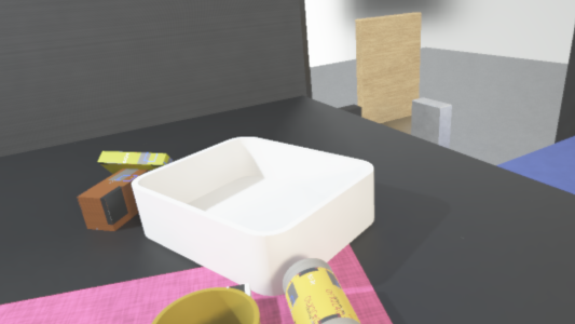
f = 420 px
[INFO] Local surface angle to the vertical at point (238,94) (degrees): 0 deg
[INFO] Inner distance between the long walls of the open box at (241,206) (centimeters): 19 centimeters
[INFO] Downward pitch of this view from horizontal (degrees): 22 deg
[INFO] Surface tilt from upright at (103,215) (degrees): 0 deg
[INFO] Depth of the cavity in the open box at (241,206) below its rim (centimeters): 6 centimeters
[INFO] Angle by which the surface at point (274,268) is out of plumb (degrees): 0 deg
